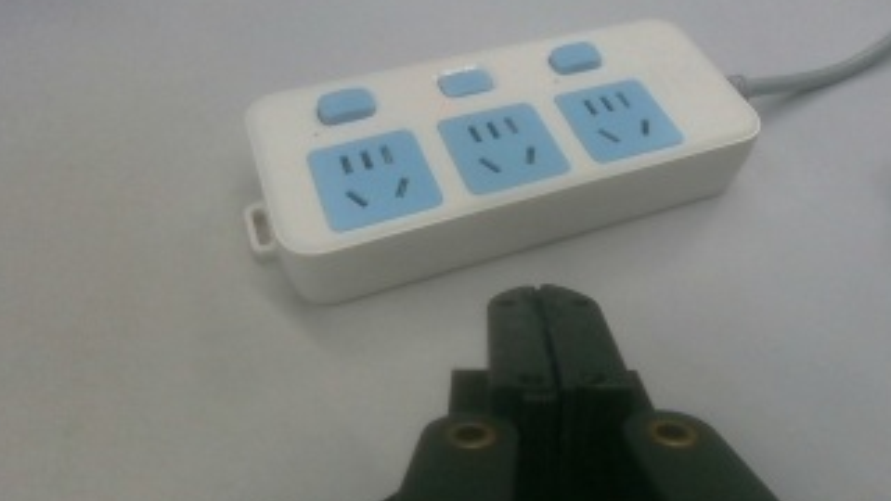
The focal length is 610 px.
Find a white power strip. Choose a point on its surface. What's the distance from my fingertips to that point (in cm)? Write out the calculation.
Where the fingertips would meet: at (530, 341), depth ≈ 11.2 cm
White power strip: at (449, 162), depth ≈ 18.8 cm
Ahead = object depth - fingertip depth = 18.8 - 11.2 = 7.6 cm
Right of the fingertips ≈ -1.9 cm
Down from the fingertips ≈ -5.0 cm
Total distance = √(ahead² + right² + down²) = √(7.6² + (-1.9)² + (-5.0)²) = 9.3 cm
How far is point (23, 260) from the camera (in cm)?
19.3
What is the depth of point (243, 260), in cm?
19.9
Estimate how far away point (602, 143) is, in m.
0.196
